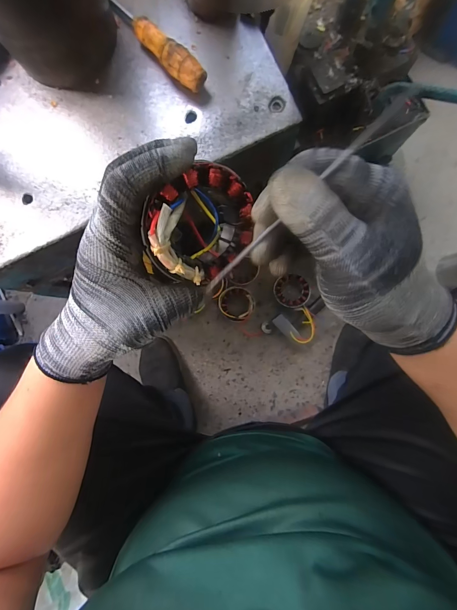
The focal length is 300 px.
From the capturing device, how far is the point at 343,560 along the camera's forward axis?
23.4 cm

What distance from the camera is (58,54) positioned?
1.042 ft

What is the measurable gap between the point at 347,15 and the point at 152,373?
2.429 ft

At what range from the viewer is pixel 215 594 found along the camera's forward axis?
22.7cm

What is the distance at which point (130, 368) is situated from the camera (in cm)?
78.2

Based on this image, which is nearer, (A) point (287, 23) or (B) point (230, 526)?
(B) point (230, 526)

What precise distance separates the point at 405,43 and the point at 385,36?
0.03 meters

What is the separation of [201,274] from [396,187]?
0.434 ft

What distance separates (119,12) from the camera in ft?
1.17

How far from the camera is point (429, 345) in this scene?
19.6cm

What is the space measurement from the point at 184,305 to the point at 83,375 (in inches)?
3.87

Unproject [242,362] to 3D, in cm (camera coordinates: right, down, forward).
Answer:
(3.3, 15.0, 78.1)

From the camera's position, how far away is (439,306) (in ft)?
0.63

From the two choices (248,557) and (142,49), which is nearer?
(248,557)

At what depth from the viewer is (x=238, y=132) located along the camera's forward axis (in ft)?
1.18

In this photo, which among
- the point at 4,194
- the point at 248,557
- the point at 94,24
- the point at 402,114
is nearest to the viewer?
the point at 248,557

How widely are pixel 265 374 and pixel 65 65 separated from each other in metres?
0.69

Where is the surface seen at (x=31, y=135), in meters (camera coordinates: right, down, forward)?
(-0.246, -0.210, 0.361)

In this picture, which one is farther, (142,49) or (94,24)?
(142,49)

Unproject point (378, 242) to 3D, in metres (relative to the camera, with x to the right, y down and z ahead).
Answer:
(0.076, -0.032, 0.157)

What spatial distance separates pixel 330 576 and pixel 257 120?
442 mm

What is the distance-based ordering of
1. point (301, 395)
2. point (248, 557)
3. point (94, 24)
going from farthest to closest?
point (301, 395) → point (94, 24) → point (248, 557)

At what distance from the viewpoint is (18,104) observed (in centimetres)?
36.2
